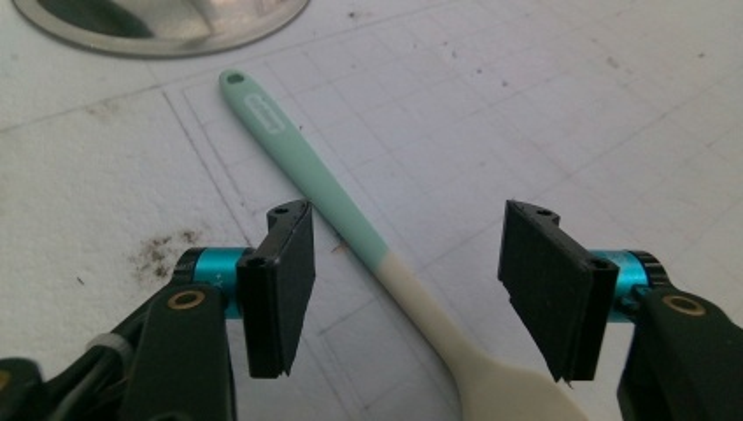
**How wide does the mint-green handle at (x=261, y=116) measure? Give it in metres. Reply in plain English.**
The width of the mint-green handle at (x=261, y=116) is 0.013 m.

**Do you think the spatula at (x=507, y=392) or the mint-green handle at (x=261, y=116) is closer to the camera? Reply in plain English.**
Comparing the spatula at (x=507, y=392) with the mint-green handle at (x=261, y=116), the nearer to the camera is the spatula.

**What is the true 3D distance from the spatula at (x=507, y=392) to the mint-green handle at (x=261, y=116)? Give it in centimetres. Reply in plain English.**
The distance of the spatula at (x=507, y=392) from the mint-green handle at (x=261, y=116) is about 13.0 cm.

